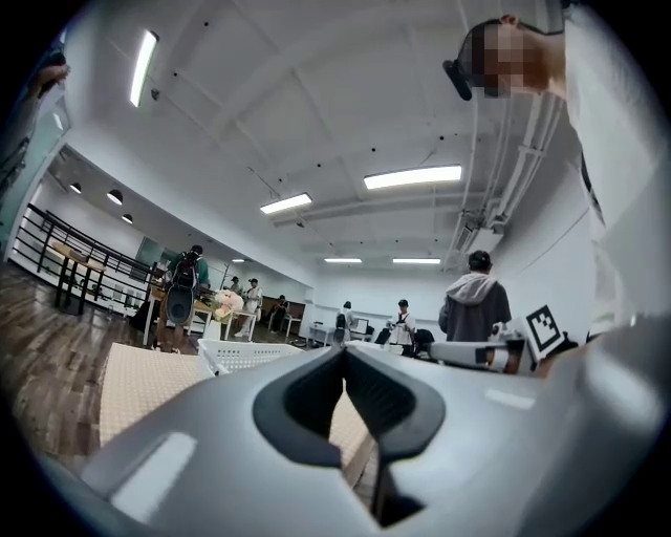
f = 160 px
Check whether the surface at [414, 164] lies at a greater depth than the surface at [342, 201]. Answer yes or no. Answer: No.
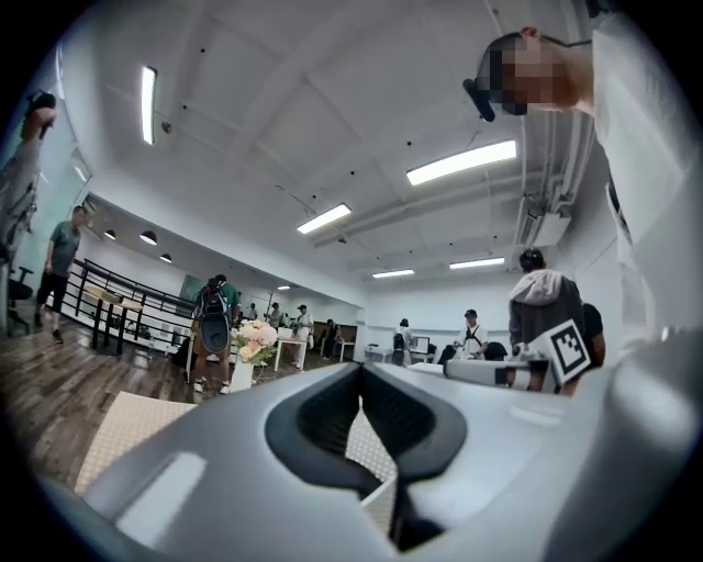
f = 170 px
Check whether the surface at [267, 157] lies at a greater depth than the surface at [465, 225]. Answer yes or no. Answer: No.
